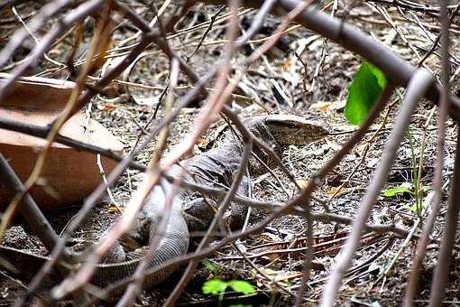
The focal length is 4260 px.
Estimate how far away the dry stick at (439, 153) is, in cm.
391.2
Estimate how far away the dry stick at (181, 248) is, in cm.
407.2
